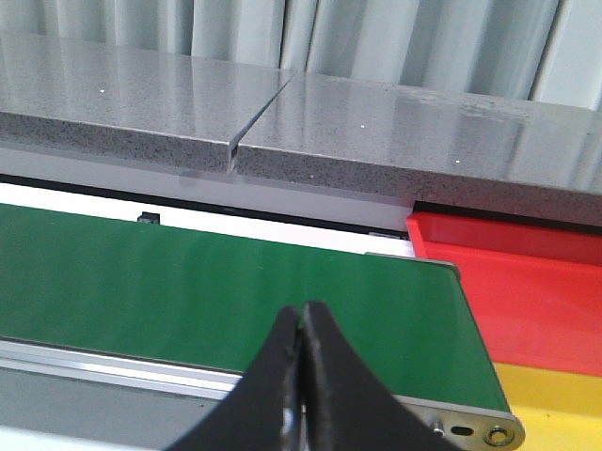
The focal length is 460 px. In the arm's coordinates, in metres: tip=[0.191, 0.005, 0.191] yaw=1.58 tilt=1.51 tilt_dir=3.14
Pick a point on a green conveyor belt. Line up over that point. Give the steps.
Green conveyor belt: pixel (109, 286)
Spot straight below the gripper: below the picture
Error right in the picture ≈ -0.119 m
Error up in the picture ≈ 0.169 m
Picture right, in the arm's axes = (cos(yaw), sin(yaw)) = (cos(1.58), sin(1.58)) = (-0.009, 1.000)
Picture up, in the arm's axes = (-sin(yaw), cos(yaw)) = (-1.000, -0.009)
Move = error right × picture right + error up × picture up = -0.119 × (-0.009, 1.000) + 0.169 × (-1.000, -0.009) = (-0.168, -0.121) m
Goal = tip + move = (0.191, 0.005) + (-0.168, -0.121) = (0.023, -0.116) m
Distance to move = √((-0.168)² + (-0.121)²) = 0.207 m
Lined up to begin with (within 0.02 m)? 0.207 ≥ 0.02, so no
